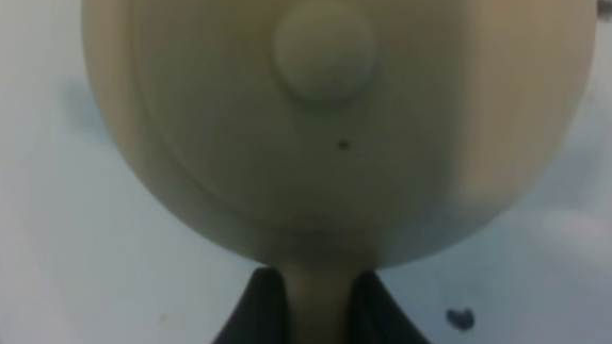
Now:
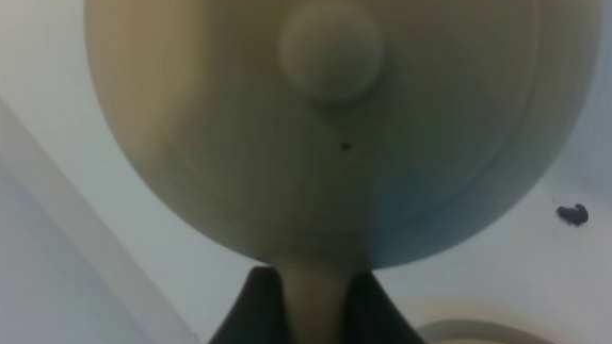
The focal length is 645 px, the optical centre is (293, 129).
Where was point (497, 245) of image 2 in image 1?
hidden
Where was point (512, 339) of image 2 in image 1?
out of view
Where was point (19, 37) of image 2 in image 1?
out of view
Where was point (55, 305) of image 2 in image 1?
out of view
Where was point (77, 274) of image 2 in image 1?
out of view
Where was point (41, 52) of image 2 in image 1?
out of view
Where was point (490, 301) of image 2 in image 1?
out of view
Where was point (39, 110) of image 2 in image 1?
out of view
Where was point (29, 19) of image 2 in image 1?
out of view
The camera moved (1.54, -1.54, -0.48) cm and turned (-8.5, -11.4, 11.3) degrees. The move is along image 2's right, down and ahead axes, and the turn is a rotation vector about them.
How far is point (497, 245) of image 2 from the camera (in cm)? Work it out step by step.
Match in image 1: hidden, so can't triangulate
Estimated depth ≈ 25.1 cm
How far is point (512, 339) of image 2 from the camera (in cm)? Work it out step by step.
Match in image 1: out of view, so can't triangulate
Estimated depth ≈ 26.7 cm
